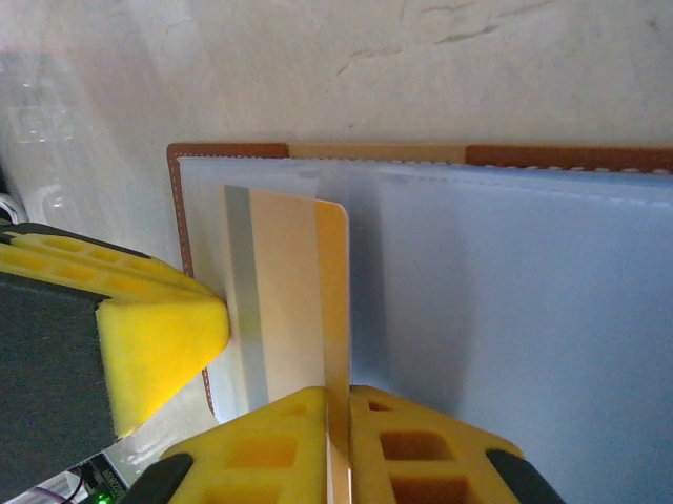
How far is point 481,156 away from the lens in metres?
0.068

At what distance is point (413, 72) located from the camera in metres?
0.072

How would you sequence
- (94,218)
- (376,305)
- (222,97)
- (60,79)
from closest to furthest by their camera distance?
(376,305) → (222,97) → (60,79) → (94,218)

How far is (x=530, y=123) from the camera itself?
6.2cm

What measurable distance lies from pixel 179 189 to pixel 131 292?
0.043m

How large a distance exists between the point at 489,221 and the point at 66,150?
0.715 ft

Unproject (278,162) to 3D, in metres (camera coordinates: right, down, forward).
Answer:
(-0.013, -0.022, 0.099)

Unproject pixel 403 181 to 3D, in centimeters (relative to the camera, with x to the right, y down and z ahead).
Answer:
(1.3, -1.3, 7.7)

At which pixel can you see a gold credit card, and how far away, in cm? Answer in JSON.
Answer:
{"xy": [289, 294], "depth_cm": 9.8}

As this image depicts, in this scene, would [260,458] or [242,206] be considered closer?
[260,458]

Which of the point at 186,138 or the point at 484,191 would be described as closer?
the point at 484,191

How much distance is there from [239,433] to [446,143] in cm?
6.1

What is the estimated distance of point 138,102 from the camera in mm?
142

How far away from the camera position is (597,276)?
59mm

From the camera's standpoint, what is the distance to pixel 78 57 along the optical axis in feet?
0.543

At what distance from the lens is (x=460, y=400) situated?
0.268ft

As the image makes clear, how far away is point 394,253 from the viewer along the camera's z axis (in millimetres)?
82

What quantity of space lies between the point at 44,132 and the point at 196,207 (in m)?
0.158
